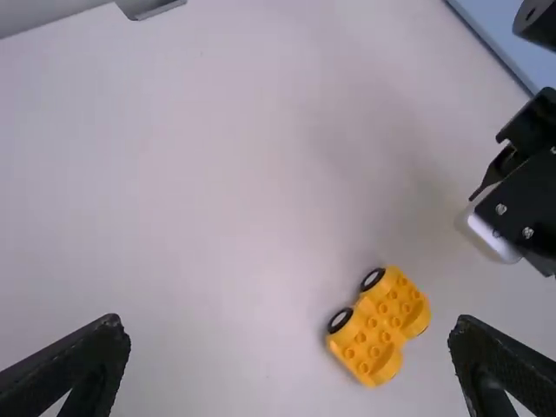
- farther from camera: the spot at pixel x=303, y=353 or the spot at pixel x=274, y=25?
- the spot at pixel x=274, y=25
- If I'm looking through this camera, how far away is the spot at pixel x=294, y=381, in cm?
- approximately 27.1 centimeters
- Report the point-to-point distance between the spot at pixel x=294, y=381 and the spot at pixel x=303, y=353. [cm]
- approximately 2.3 centimeters
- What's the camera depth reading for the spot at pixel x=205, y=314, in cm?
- approximately 26.9 centimeters
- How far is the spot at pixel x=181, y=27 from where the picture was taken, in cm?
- approximately 34.3 centimeters
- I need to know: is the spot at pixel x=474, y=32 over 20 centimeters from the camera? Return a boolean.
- true
